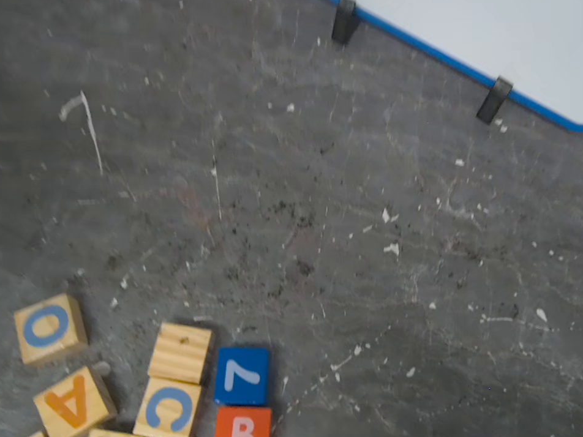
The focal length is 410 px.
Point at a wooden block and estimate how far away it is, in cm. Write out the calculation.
Position in the image: (49, 324)
Edge pixels: (42, 301), (58, 359)
Span in the image = sqrt((58 - 42)**2 + (359 - 301)**2) = 60 px
Physical span ~ 3.3 cm
Distance = focal length * physical span / span in the image = 410 * 3.3 / 60 = 22.6 cm
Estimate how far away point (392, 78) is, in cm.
34.3
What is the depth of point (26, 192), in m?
0.280
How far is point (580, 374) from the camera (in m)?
0.275
